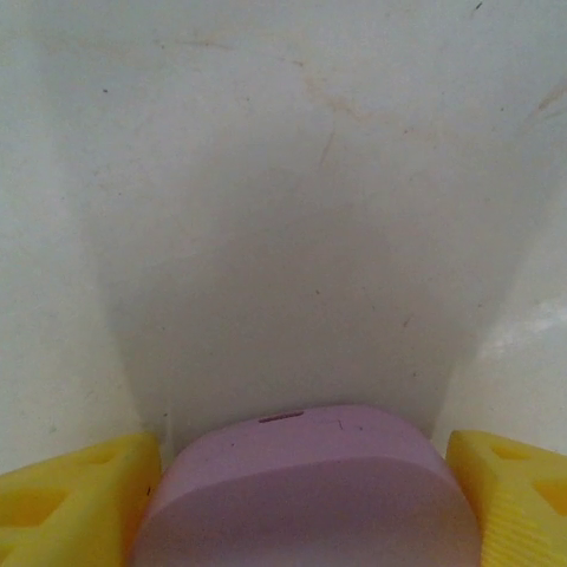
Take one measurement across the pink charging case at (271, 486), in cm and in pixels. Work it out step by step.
True size ≈ 5.0 cm
Edge pixels: (160, 486), (457, 486)
Size in pixels = 457 - 160 = 297 px
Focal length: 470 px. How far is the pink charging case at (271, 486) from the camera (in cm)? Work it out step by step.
Distance from the camera = focal length · true size / size in pixels = 470 · 5.0 / 297 = 7.9 cm
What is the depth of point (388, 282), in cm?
9.0
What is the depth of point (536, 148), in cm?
8.6
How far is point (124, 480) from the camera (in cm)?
7.7
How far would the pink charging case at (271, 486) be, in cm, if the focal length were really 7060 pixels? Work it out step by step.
Distance from the camera = focal length · true size / size in pixels = 7060 · 5.0 / 297 = 118.9 cm
